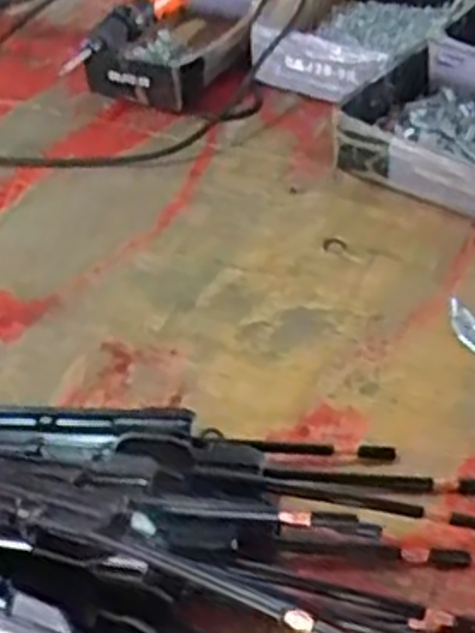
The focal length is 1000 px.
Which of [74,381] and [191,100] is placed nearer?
[74,381]

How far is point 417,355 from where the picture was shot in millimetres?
763

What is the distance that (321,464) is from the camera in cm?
67.2

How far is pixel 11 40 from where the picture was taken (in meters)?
1.27

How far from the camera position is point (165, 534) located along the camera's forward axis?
0.56 m

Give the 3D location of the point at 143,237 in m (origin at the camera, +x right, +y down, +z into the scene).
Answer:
(-0.085, -0.072, 0.916)

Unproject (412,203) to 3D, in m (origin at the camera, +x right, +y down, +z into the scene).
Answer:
(0.163, -0.106, 0.922)

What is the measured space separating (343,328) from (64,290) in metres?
0.24

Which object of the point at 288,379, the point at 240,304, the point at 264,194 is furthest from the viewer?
the point at 264,194

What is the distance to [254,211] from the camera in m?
0.93

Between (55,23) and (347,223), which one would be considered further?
(55,23)

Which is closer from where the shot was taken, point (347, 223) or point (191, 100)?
point (347, 223)

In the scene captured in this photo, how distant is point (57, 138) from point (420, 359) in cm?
49.3

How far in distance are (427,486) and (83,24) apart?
87.3cm

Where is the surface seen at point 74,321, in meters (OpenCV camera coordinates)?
(-0.131, 0.004, 0.818)

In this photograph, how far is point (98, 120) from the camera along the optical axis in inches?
42.10

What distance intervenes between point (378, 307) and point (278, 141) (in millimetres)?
289

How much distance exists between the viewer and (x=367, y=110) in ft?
3.23

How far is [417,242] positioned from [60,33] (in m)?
0.62

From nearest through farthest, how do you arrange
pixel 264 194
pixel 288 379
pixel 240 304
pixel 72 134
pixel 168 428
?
pixel 168 428 → pixel 288 379 → pixel 240 304 → pixel 264 194 → pixel 72 134

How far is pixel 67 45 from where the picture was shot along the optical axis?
1.23 m

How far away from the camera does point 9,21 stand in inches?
51.77

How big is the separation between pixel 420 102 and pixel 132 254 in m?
0.36
